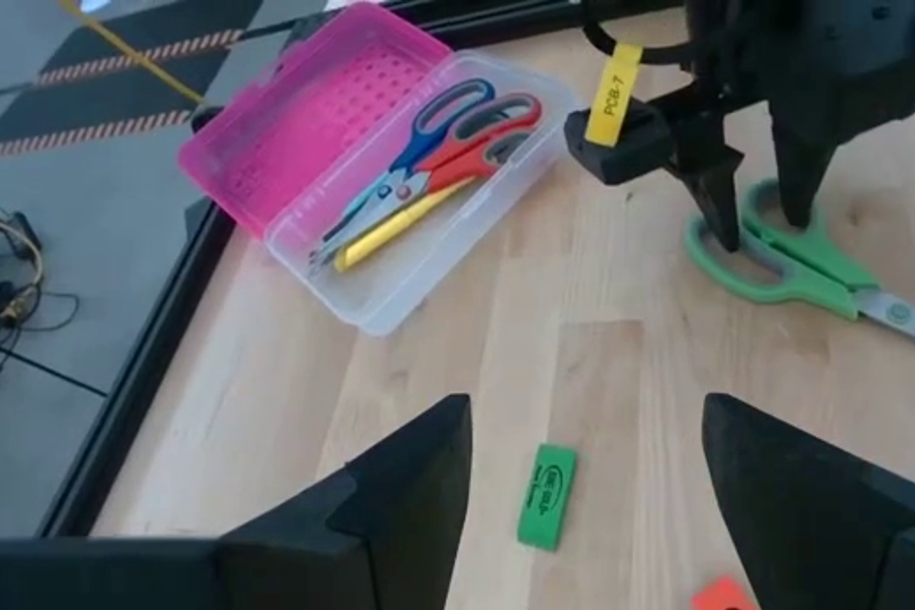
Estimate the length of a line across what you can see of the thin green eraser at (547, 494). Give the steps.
Real span ≈ 4.8 cm
Edges: (535, 545), (559, 447)
Apparent span = sqrt((559 - 535)^2 + (545 - 447)^2) = 101 px
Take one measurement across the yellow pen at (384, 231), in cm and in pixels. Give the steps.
Real span ≈ 10.9 cm
Edges: (333, 266), (463, 179)
Apparent span = sqrt((463 - 333)^2 + (266 - 179)^2) = 156 px
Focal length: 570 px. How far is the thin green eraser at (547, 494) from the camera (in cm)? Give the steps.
Distance from the camera = focal length * real span / apparent span = 570 * 4.8 / 101 = 27.1 cm
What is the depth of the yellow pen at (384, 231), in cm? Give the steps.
Distance from the camera = focal length * real span / apparent span = 570 * 10.9 / 156 = 39.8 cm
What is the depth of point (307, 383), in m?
0.372
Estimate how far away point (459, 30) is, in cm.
49.4
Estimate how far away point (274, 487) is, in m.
0.339
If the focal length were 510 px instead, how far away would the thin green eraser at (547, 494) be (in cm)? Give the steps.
Distance from the camera = focal length * real span / apparent span = 510 * 4.8 / 101 = 24.2 cm
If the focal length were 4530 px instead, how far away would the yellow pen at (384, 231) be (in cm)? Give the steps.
Distance from the camera = focal length * real span / apparent span = 4530 * 10.9 / 156 = 316.5 cm
